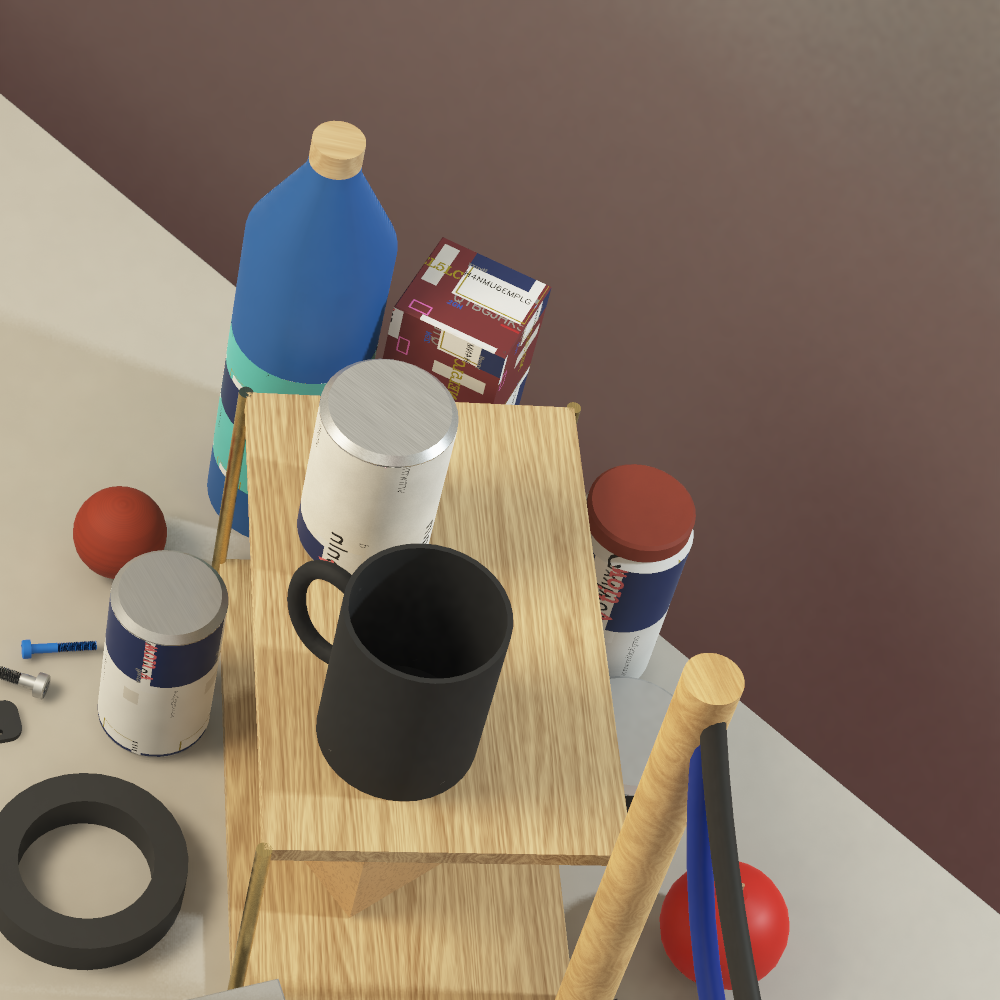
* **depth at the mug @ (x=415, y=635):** 1.51 m
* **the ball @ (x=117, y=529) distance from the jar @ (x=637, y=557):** 0.31 m
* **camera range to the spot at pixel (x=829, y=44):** 1.85 m
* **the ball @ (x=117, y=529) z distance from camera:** 1.70 m
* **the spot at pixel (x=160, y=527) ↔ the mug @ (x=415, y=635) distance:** 0.27 m
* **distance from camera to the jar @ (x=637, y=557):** 1.65 m
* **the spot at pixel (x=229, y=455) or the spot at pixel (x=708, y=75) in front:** the spot at pixel (x=229, y=455)
